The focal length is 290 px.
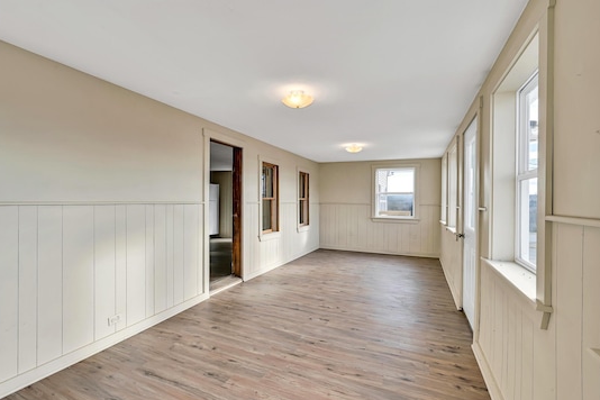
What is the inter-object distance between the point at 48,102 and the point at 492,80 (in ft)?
10.7

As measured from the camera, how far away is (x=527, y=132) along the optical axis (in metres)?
1.93

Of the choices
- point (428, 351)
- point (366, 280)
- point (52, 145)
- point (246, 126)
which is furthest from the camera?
point (366, 280)

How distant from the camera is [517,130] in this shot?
199 centimetres

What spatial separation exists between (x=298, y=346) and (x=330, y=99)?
2.39 meters

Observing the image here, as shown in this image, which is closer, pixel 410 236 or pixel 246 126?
pixel 246 126

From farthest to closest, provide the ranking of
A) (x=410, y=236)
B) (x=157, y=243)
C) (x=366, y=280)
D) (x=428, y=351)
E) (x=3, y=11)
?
(x=410, y=236) > (x=366, y=280) > (x=157, y=243) > (x=428, y=351) > (x=3, y=11)

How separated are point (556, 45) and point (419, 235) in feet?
20.0

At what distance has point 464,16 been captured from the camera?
5.31 feet

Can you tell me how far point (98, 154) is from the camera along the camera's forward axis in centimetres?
241

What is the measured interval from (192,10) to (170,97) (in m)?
1.50

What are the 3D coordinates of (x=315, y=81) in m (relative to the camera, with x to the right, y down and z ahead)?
(0.12, -1.01, 2.47)

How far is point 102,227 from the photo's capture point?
2.44 meters

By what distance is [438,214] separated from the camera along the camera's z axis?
6.65 metres

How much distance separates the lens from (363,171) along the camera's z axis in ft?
24.2

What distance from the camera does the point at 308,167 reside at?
7062 mm

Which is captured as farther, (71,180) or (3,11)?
(71,180)

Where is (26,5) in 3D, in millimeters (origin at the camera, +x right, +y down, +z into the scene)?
(-1482, -1053, 1525)

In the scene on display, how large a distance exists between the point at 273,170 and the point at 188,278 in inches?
111

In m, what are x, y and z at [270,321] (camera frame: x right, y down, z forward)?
(-0.33, 1.33, 3.08)

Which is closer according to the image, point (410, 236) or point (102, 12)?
point (102, 12)

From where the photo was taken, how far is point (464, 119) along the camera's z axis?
135 inches

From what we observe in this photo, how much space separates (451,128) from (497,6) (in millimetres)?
2708
